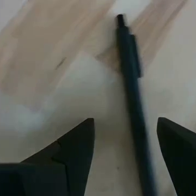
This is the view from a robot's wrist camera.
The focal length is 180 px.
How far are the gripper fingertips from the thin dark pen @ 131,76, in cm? 3.3cm in a straight line.
